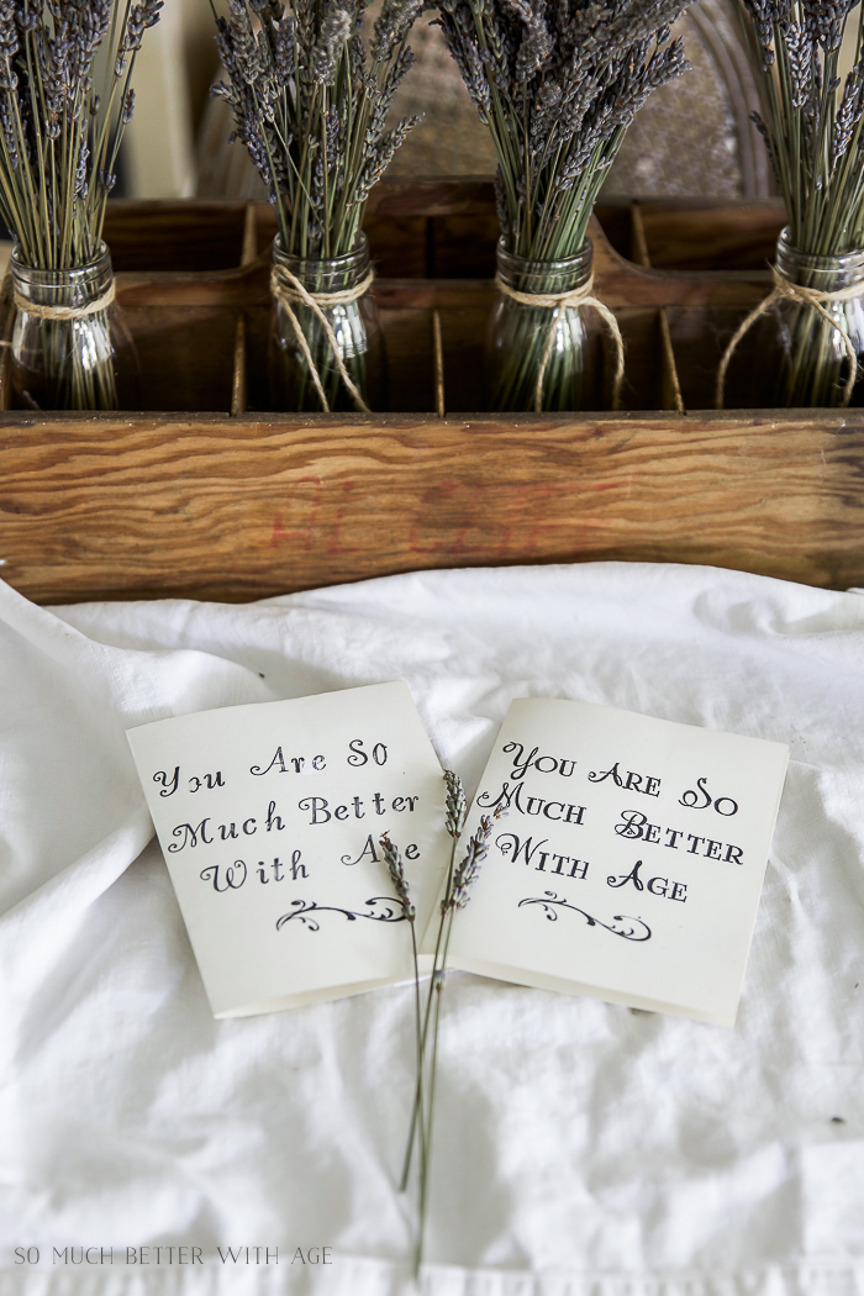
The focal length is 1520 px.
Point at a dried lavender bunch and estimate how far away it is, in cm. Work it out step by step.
Location: (438, 981)
Opposite edges: (415, 1276), (457, 779)
Span in pixels = √((457 - 415)² + (1276 - 779)²) = 499 px
True span ≈ 22.1 cm
Distance from the camera = focal length · true span / span in pixels = 1520 · 22.1 / 499 = 67.3 cm
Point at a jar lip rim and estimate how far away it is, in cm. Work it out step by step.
Location: (59, 268)
Opposite edges: (9, 264), (109, 261)
Span in pixels = √((109 - 9)² + (264 - 261)²) = 100 px
True span ≈ 5.2 cm
Distance from the camera = focal length · true span / span in pixels = 1520 · 5.2 / 100 = 79.0 cm
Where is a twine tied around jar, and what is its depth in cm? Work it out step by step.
Location: (316, 304)
Opposite edges: (284, 265), (362, 412)
Span in pixels = √((362 - 284)² + (412 - 265)²) = 166 px
True span ≈ 8.7 cm
Distance from the camera = focal length · true span / span in pixels = 1520 · 8.7 / 166 = 79.7 cm
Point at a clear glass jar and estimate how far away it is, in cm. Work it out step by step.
Location: (321, 352)
Opposite edges: (325, 261), (330, 409)
Span in pixels = √((330 - 325)² + (409 - 261)²) = 148 px
True span ≈ 8.0 cm
Distance from the camera = focal length · true span / span in pixels = 1520 · 8.0 / 148 = 82.2 cm
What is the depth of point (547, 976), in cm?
66.5
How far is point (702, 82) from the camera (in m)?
1.105
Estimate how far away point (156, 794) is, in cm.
71.5
